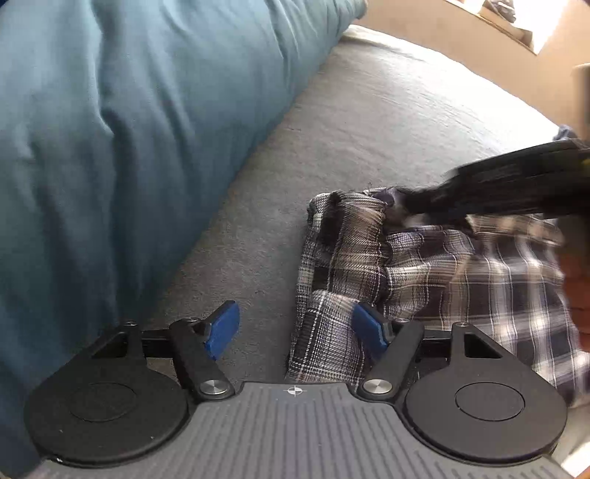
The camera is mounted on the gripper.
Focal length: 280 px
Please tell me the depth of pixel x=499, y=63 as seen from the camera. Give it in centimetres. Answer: 77.3 centimetres.
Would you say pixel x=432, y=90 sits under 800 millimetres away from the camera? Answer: Yes.
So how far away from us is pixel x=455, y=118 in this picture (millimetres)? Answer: 337 millimetres.
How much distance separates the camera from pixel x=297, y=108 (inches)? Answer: 11.3 inches.
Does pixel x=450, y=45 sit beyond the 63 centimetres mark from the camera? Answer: Yes.
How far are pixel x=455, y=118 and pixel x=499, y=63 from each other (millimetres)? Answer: 998 millimetres.
